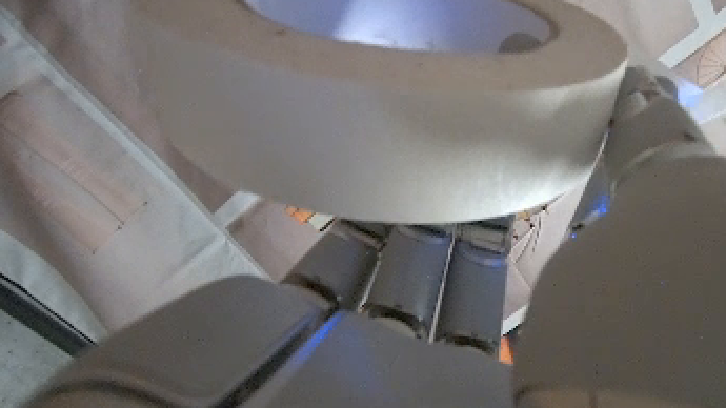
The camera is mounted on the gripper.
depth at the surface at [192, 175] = 21.0 inches.
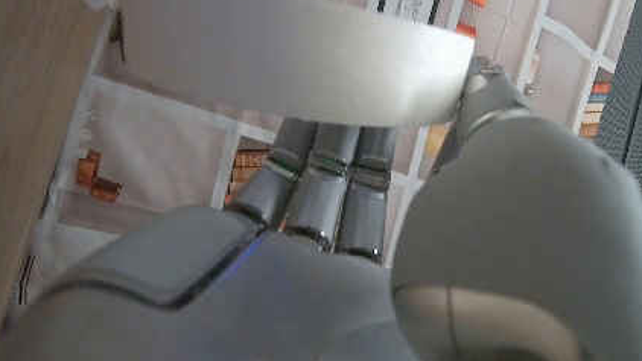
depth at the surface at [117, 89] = 20.7 inches.
